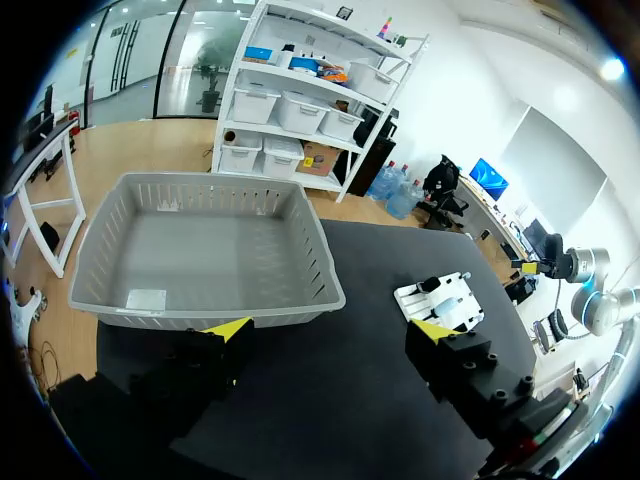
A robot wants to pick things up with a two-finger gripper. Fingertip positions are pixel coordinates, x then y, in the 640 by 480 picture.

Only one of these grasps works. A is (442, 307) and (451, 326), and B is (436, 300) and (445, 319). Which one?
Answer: B

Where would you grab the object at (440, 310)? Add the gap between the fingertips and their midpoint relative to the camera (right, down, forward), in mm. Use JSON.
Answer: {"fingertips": [[434, 301], [445, 319]], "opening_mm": 43, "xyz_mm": [214, 129, 356]}

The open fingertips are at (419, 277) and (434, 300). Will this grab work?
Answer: Yes

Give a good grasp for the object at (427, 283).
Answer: [[415, 282], [426, 300]]

